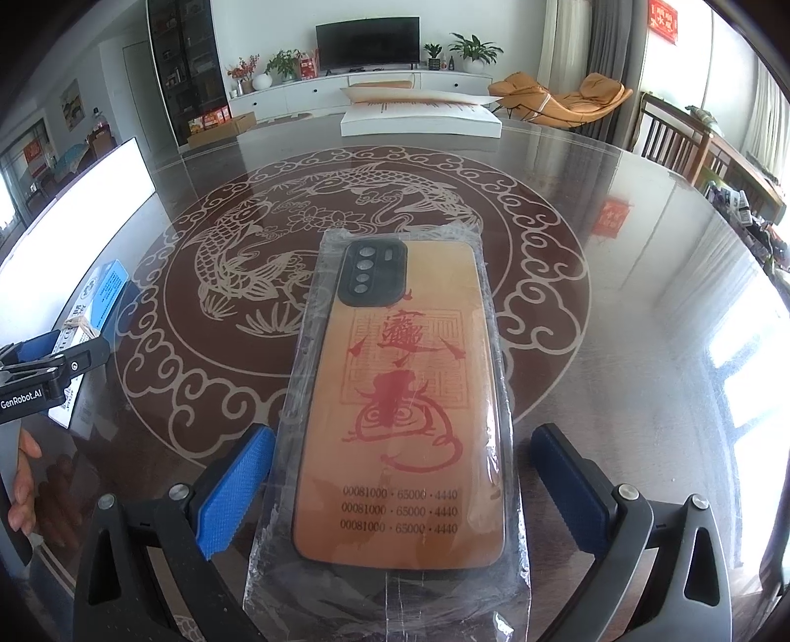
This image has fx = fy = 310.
The true width of the orange phone case seen at <399, 484> is 2.4 inches.
